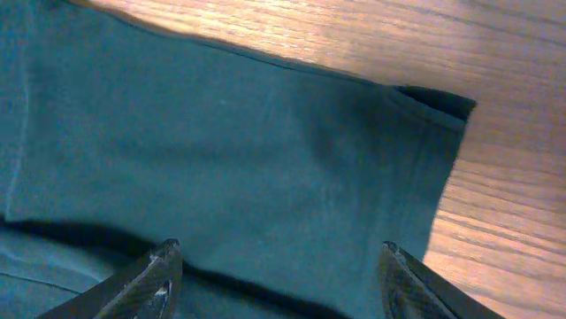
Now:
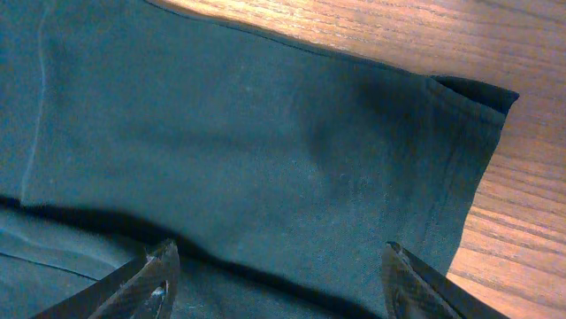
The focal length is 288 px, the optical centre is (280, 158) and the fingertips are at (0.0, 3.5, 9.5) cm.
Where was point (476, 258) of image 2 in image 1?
[444, 260]
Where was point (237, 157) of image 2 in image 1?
[213, 169]
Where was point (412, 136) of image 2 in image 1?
[378, 144]
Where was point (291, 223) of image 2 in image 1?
[267, 232]
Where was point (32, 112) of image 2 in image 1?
[16, 129]
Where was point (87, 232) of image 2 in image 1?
[71, 246]
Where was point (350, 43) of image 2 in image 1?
[318, 57]
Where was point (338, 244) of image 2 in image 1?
[313, 250]
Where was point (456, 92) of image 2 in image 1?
[417, 101]
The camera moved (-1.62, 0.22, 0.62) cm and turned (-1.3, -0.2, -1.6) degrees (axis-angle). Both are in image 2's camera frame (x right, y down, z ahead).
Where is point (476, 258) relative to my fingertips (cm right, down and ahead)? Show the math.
In image 1: (444, 260)
Lens distortion: small
Corrected for the turn = (444, 260) rotated by (1.3, 0.2, 1.6) degrees = (441, 257)
Parallax in x = 441 - 476 = -35 px
Pixels from centre = 441 - 280 = 161 px
Depth = (focal length · move right - pixels from centre · move ahead) / parallax = (288 · (-1.62) - 161 · 0.62) / (-35) = (-466.56 - 99.82) / (-35) = -566.38 / (-35) = 16.2 cm
Right of the camera ≈ 11.2 cm
Down from the camera ≈ 5.7 cm
From the fingertips = (right, down, depth) - fingertips = (11.2, 5.7, 16.2) - (0.0, 3.5, 9.5) = (11.2, 2.2, 6.7) cm
Between the fingers? no
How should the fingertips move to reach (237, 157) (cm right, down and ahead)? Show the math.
In image 1: (213, 169)
Lens distortion: small
Corrected for the turn = (213, 169) rotated by (1.3, 0.2, 1.6) degrees = (214, 161)
Parallax in x = 214 - 237 = -23 px
Pixels from centre = 214 - 280 = -66 px
Depth = (focal length · move right - pixels from centre · move ahead) / parallax = (288 · (-1.62) - (-66) · 0.62) / (-23) = (-466.56 - (-40.92)) / (-23) = -425.64 / (-23) = 18.5 cm
Right of the camera = (x - centre x) · depth / focal length = (237 - 280) · 18.5 / 288 = -2.8 cm
Down from the camera = (y - centre y) · depth / focal length = (157 - 158) · 18.5 / 288 = -0.1 cm
From the fingertips = (right, down, depth) - fingertips = (-2.8, -0.1, 18.5) - (0.0, 3.5, 9.5) = (-2.8, -3.6, 9.0) cm
Between the fingers? no
